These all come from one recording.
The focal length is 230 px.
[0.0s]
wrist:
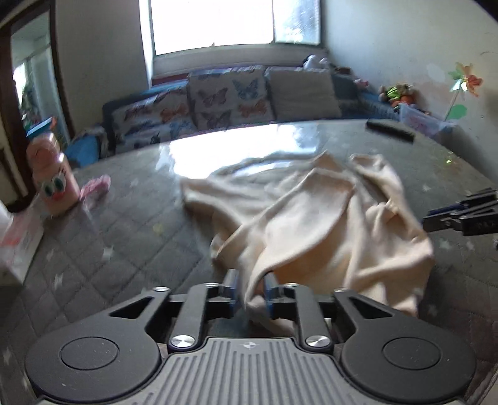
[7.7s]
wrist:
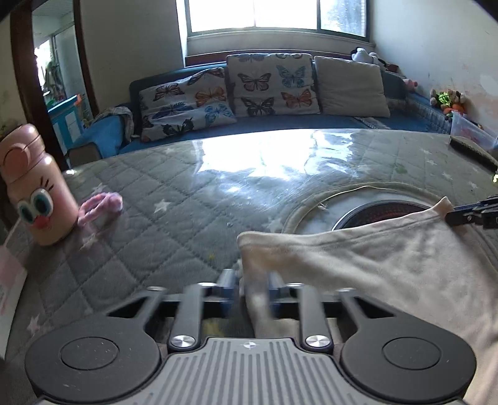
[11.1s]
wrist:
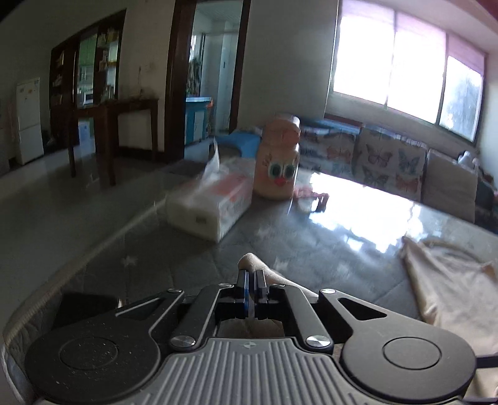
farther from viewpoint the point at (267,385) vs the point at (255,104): the point at (255,104)
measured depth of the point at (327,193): 45.4 centimeters
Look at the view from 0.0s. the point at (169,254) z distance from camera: 26.7 centimeters
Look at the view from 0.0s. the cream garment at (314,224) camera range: 27.1 centimeters
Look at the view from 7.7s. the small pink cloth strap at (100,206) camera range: 24.1 centimeters
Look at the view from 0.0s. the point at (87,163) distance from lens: 111.7 centimeters
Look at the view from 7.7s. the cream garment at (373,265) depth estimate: 19.2 centimeters
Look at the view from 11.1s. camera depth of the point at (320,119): 186.2 centimeters
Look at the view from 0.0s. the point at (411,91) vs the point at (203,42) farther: the point at (203,42)
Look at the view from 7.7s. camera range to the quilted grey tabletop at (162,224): 24.6 centimeters
